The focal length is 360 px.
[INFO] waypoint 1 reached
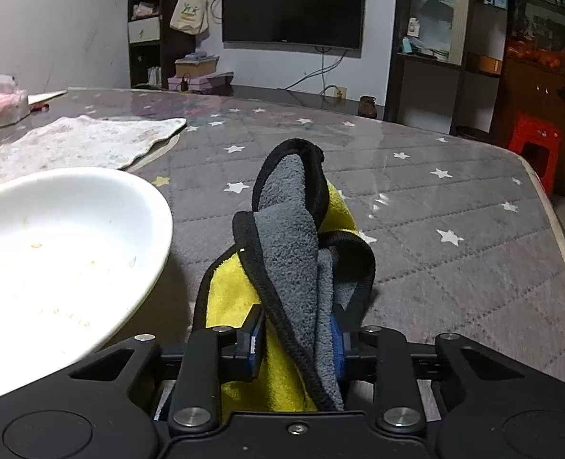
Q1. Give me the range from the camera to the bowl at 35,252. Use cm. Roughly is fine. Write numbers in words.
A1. Twenty-two centimetres.

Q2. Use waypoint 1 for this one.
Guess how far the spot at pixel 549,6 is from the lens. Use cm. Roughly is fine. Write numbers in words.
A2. One hundred forty-four centimetres.

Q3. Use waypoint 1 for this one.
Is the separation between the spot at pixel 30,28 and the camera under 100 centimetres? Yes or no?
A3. No.

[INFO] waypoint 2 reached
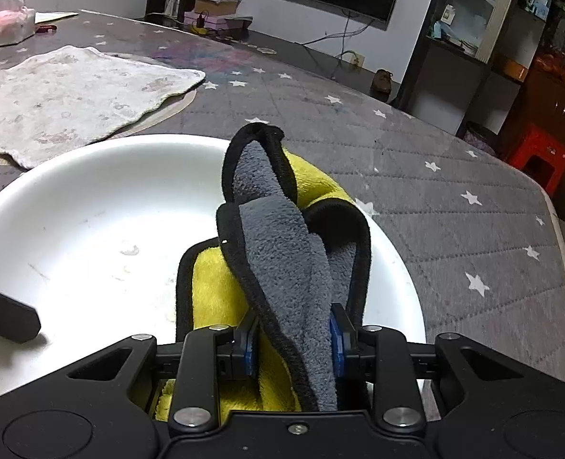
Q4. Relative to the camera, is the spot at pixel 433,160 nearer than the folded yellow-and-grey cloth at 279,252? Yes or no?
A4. No.

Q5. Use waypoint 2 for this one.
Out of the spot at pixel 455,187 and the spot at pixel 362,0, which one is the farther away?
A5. The spot at pixel 362,0.

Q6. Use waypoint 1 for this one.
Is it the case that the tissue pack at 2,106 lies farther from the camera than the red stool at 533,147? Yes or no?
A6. No.

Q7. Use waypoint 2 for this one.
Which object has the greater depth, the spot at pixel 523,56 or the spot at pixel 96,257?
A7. The spot at pixel 523,56.

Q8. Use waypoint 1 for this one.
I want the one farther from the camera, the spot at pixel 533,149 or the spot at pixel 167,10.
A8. The spot at pixel 167,10.

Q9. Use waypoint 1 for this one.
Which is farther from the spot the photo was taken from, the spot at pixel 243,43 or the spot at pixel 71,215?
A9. The spot at pixel 243,43.

